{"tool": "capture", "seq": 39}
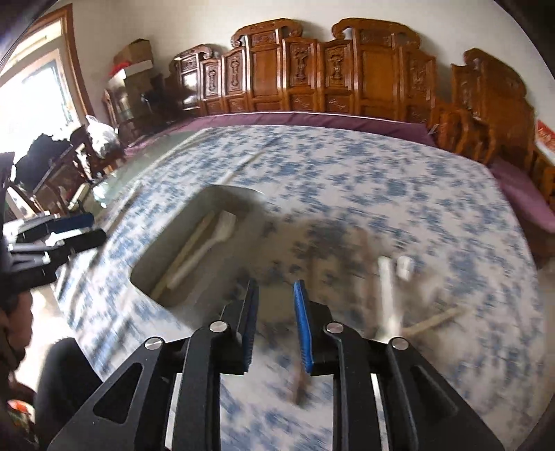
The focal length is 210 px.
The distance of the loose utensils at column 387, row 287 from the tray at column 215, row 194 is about 30.0 cm.
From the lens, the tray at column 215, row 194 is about 35.2 cm away.
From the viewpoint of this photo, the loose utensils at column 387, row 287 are 22.9 cm away.
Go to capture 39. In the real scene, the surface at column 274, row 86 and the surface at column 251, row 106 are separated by 22.4 cm, point to point.
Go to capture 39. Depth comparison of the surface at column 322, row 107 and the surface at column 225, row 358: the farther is the surface at column 322, row 107.
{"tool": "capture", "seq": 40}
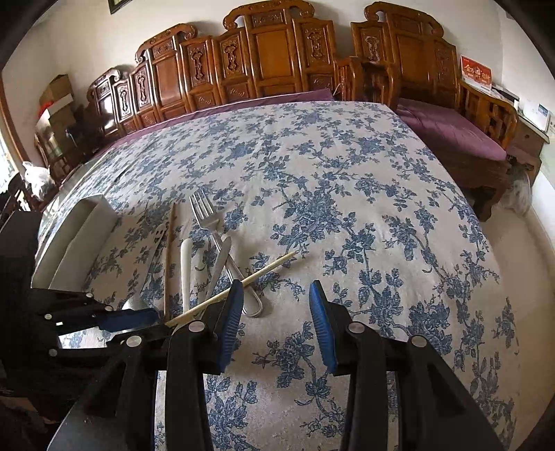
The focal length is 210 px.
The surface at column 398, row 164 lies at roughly 27.9 cm from the camera.
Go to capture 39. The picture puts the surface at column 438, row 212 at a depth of 30.6 cm.
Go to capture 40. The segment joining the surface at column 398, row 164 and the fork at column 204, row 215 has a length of 29.2 cm.
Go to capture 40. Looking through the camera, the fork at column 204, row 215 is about 26.1 cm away.
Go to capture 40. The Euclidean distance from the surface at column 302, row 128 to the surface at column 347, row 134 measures 9.5 cm.
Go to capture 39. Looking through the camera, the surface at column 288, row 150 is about 51.1 cm away.
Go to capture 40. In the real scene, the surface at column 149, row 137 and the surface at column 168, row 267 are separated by 61.6 cm, point to point.
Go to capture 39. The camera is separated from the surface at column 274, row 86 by 113.3 cm.
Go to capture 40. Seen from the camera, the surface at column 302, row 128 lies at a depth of 39.5 cm.
